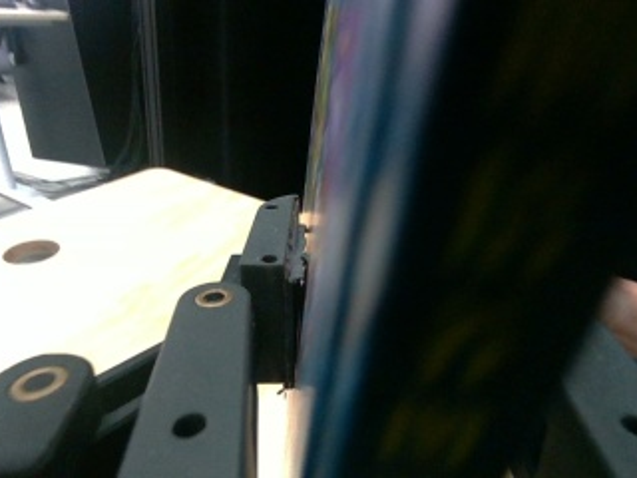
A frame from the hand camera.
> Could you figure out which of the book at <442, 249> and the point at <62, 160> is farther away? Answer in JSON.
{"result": "point at <62, 160>"}
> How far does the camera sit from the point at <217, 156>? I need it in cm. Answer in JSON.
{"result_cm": 162.5}
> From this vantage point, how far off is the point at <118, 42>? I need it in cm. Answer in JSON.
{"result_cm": 151.2}
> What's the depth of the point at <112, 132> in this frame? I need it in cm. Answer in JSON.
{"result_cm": 172.6}
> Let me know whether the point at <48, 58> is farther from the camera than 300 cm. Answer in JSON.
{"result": false}
